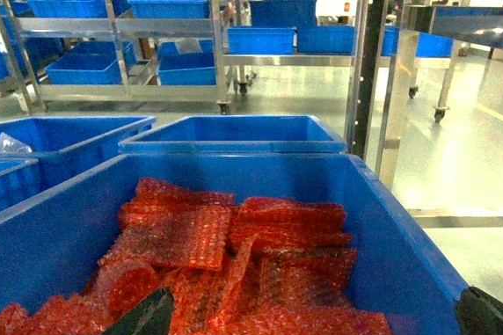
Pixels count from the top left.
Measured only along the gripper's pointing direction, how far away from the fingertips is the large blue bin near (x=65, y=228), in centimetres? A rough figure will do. 23 cm
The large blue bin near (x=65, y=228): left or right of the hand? Left
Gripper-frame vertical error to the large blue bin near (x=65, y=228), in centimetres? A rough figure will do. Down 12 cm
